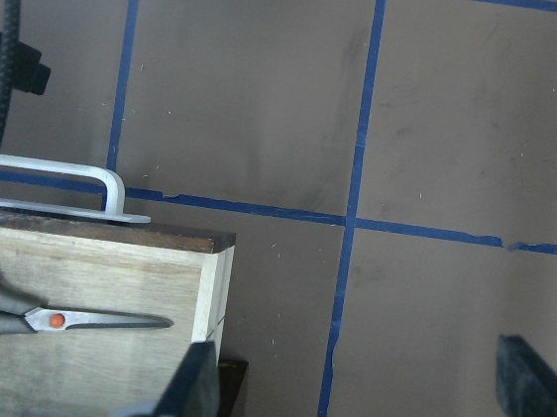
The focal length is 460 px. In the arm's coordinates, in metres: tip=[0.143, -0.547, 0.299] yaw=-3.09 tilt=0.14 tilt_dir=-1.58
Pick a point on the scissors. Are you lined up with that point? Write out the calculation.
Scissors: at (25, 315)
Where the gripper would land: (332, 249)
Offset right in the image ~ -0.227 m
Offset up in the image ~ -0.028 m
Image right, in the arm's axes = (cos(yaw), sin(yaw)) = (cos(-3.09), sin(-3.09)) = (-0.999, -0.052)
Image up, in the arm's axes = (-sin(yaw), cos(yaw)) = (0.052, -0.999)
Move = offset right * image right + offset up * image up = -0.227 * (-0.999, -0.052) + (-0.028) * (0.052, -0.999) = (0.225, 0.040) m
New position = tip + move = (0.143, -0.547) + (0.225, 0.040) = (0.368, -0.507) m
Length of the move = sqrt(0.225**2 + 0.040**2) = 0.229 m
Lined up (within 0.02 m)? 0.229 >= 0.02, so no
